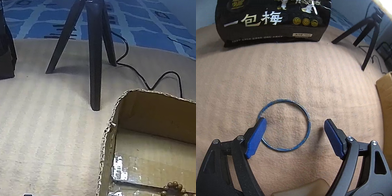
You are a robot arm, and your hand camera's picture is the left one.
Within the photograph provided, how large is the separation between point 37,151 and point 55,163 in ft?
0.096

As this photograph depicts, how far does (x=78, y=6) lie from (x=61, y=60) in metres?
0.142

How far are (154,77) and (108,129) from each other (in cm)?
23.8

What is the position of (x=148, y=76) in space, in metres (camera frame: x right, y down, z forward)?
(0.097, -0.043, 0.396)

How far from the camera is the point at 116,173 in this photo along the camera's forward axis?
0.222 m

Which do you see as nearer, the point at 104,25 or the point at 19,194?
the point at 19,194

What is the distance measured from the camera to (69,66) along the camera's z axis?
39.5 centimetres

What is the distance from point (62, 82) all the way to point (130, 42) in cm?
26.4

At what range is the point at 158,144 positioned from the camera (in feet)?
0.858

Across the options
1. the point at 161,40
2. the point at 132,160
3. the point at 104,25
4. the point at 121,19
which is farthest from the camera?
the point at 121,19

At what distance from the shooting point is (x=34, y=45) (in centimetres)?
45.1

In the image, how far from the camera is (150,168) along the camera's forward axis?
23.1 cm

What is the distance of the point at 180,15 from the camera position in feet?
4.873

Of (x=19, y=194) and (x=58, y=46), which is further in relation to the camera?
(x=58, y=46)

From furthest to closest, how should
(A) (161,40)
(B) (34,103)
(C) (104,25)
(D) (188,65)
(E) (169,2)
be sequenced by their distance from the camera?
(E) (169,2) → (A) (161,40) → (D) (188,65) → (C) (104,25) → (B) (34,103)

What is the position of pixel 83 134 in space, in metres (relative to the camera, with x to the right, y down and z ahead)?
(-0.019, 0.048, 0.269)

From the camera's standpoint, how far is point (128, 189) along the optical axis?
210 mm

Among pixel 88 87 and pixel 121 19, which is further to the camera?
pixel 121 19

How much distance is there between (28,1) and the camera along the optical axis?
823 mm

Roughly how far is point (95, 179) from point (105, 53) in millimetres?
296

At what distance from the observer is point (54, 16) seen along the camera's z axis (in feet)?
2.175

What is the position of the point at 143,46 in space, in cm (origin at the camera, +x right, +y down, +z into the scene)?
(12.2, -13.6, 52.9)
